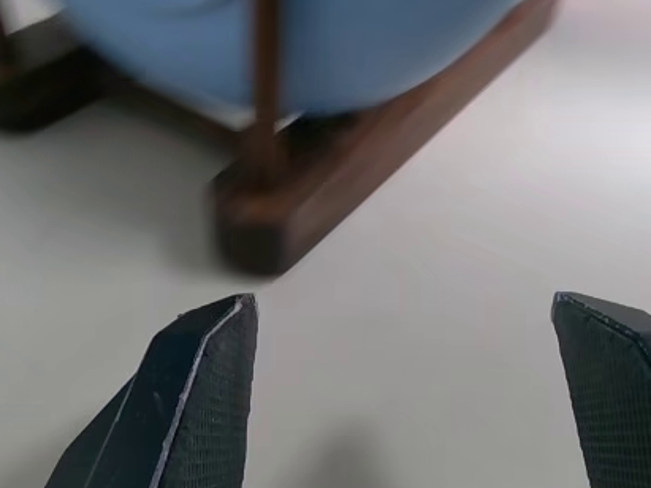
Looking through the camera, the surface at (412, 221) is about 18.6 cm away.
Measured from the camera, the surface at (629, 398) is 7.4 cm away.
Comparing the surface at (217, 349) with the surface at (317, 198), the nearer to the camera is the surface at (217, 349).
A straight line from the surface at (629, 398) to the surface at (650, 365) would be 0.6 cm long.
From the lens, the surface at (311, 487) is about 11.8 cm away.
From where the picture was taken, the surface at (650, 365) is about 7.0 cm away.
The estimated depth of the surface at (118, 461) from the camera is 6.2 cm.
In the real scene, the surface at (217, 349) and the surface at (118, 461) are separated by 2.1 cm, point to point.
